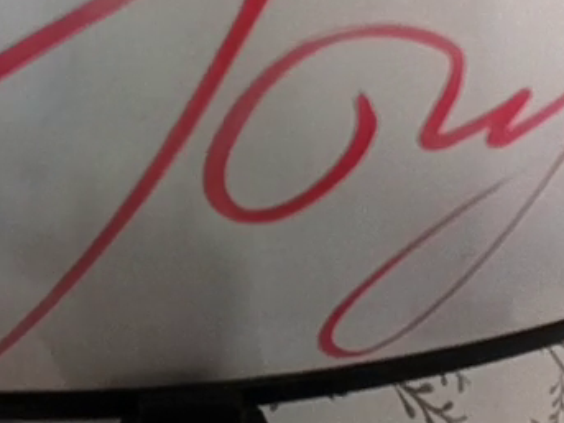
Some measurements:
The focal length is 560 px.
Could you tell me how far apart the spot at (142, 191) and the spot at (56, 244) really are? 0.012 m.
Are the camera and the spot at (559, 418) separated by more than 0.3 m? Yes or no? No.
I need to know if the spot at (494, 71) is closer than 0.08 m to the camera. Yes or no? Yes.
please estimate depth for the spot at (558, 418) 0.125 m.
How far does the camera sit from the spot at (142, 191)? 0.060 m.
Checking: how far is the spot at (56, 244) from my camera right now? 0.061 m.
